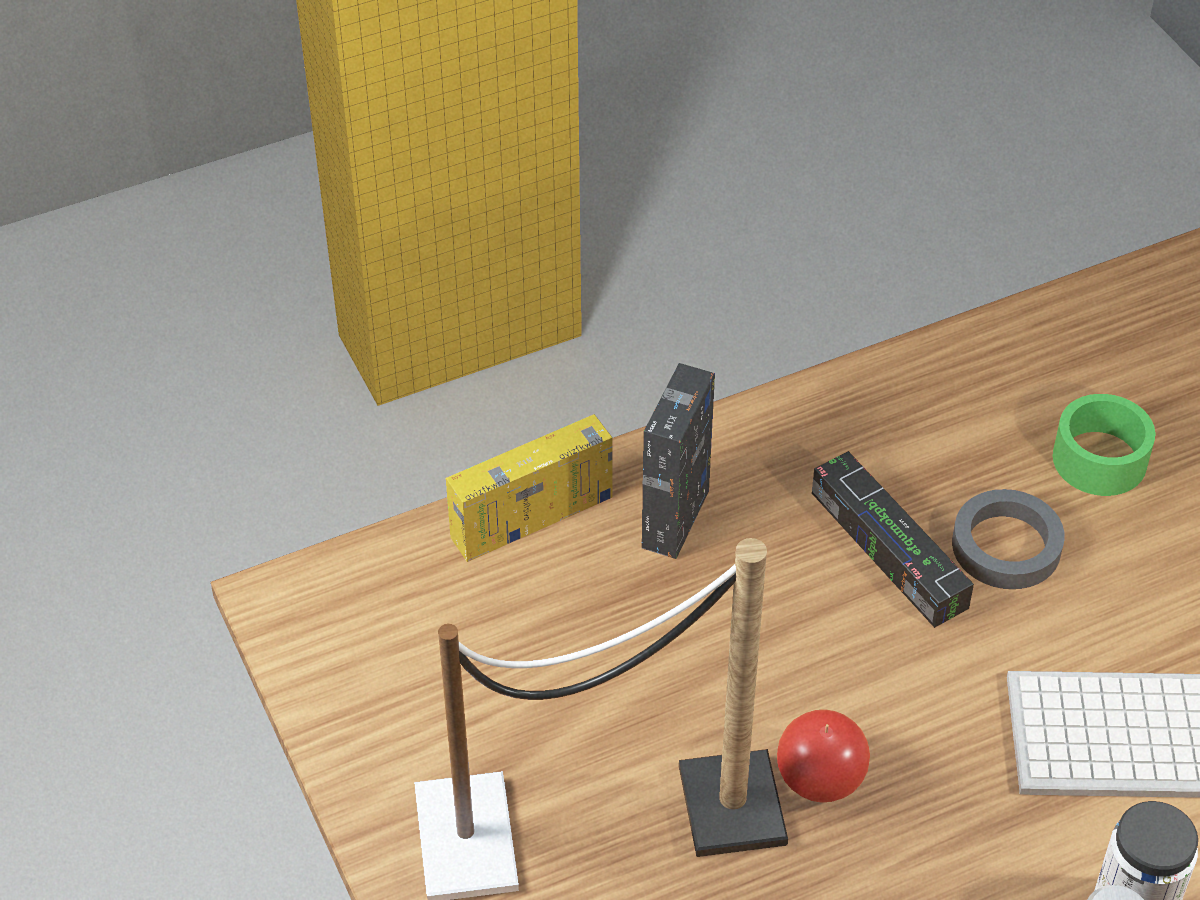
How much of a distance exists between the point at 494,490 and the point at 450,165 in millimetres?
1246

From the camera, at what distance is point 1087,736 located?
2.148 m

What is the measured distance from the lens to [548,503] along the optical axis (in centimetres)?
230.3

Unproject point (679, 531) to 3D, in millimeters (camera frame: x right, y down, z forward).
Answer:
(77, 79, 2277)

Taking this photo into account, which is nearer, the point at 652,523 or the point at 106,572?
the point at 652,523

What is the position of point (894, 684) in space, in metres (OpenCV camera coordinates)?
(0.278, 0.221, 2.203)

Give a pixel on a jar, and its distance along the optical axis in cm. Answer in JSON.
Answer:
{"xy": [1151, 852], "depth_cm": 192.7}

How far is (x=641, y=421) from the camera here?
12.075ft

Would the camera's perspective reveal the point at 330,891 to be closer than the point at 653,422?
No

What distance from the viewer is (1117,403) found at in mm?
2371

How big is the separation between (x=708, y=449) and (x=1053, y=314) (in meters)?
0.466

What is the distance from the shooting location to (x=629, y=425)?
367.5 centimetres

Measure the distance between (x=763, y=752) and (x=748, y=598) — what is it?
0.320m

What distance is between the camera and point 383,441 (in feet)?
11.990

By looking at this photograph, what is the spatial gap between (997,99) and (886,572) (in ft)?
6.832

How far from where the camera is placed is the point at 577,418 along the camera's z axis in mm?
3685

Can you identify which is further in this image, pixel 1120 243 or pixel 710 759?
pixel 1120 243

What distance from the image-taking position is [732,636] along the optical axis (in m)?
1.909
